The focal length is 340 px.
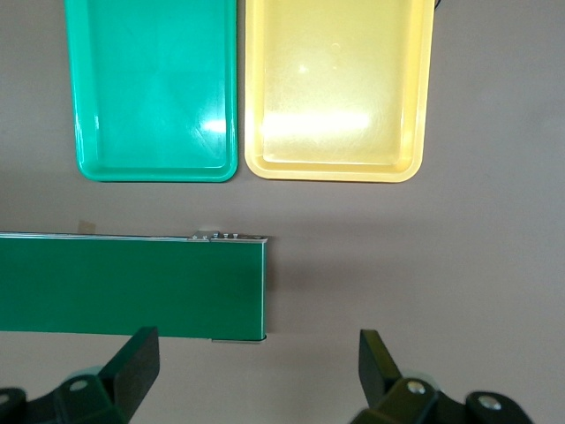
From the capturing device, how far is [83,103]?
1.724 feet

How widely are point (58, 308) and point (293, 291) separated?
362 millimetres

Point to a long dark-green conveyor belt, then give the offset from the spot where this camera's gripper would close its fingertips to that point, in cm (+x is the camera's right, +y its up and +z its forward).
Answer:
(131, 282), offset (-21.5, -4.2, 34.0)

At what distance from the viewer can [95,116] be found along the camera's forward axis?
21.29 inches

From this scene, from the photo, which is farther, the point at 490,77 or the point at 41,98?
the point at 41,98

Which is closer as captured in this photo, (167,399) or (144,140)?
(144,140)

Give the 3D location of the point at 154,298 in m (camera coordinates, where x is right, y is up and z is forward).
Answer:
(-0.193, -0.126, 0.505)

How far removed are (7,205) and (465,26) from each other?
0.78m

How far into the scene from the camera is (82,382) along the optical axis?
10.7 cm

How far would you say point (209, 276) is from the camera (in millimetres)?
498

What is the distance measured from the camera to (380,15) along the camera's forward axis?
1.649 ft

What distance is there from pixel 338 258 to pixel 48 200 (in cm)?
49.2

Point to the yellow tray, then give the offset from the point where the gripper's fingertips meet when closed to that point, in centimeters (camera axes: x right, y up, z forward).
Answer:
(340,88), offset (9.6, 25.0, 35.6)

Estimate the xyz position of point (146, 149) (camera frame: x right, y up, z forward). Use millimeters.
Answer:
(-222, 102, 545)

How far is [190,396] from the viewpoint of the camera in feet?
1.99

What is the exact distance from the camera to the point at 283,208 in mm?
550

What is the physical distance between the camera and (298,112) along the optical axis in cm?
52.8

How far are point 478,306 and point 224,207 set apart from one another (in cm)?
44.7

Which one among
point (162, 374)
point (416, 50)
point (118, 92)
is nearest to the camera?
point (416, 50)
